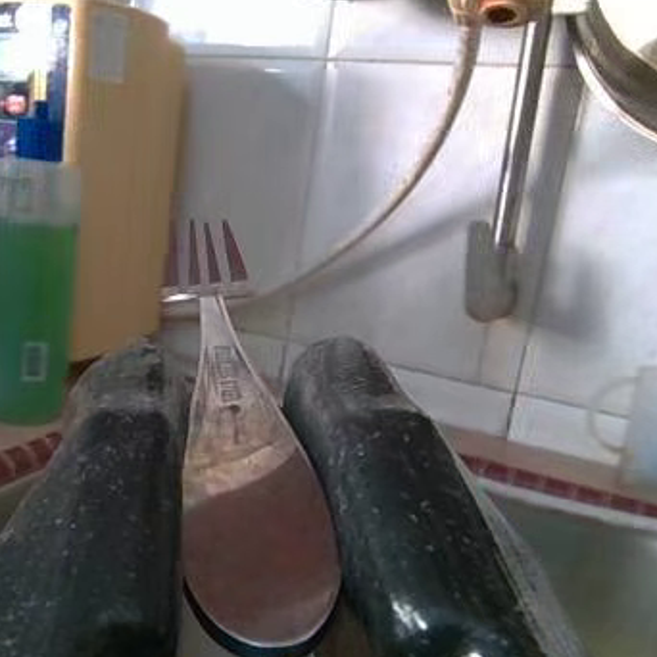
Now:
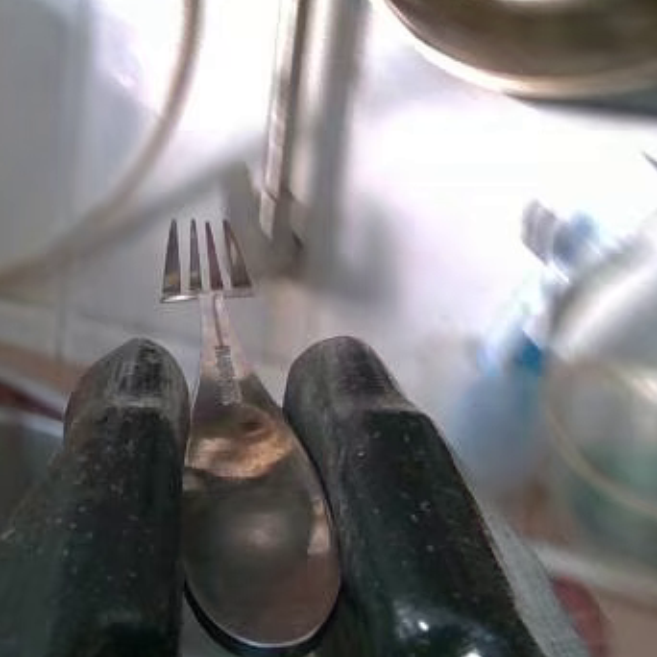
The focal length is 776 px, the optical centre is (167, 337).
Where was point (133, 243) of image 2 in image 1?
[358, 283]
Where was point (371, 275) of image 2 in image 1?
[579, 313]
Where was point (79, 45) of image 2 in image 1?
[316, 118]
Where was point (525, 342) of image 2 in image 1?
out of view
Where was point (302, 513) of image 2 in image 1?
on the gripper
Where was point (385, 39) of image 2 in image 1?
[600, 118]
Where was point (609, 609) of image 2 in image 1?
out of view
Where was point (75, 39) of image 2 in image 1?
[313, 114]
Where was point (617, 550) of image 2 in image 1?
out of view
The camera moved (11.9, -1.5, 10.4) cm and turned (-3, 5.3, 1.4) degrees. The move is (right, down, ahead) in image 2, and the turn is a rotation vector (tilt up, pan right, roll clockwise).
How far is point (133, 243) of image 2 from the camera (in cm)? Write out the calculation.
In image 1: (358, 283)
Lens distortion: small
With the camera's turn undone = (358, 283) rotated by (3, -5.3, -1.4) degrees = (282, 240)
Shift in x = 282 - 133 = 149 px
Pixels from centre = 282 - 167 = 115 px
Depth = (focal length * move right - pixels from centre * move ahead) / shift = (776 * 11.9 - 115 * 10.4) / 149 = (9234.4 - 1196) / 149 = 8038.4 / 149 = 53.9 cm
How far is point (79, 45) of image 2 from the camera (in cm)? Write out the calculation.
In image 1: (316, 118)
Lens distortion: small
With the camera's turn undone = (316, 118) rotated by (3, -5.3, -1.4) degrees = (239, 74)
Shift in x = 239 - 79 = 160 px
Pixels from centre = 239 - 167 = 72 px
Depth = (focal length * move right - pixels from centre * move ahead) / shift = (776 * 11.9 - 72 * 10.4) / 160 = (9234.4 - 748.8) / 160 = 8485.6 / 160 = 53.0 cm
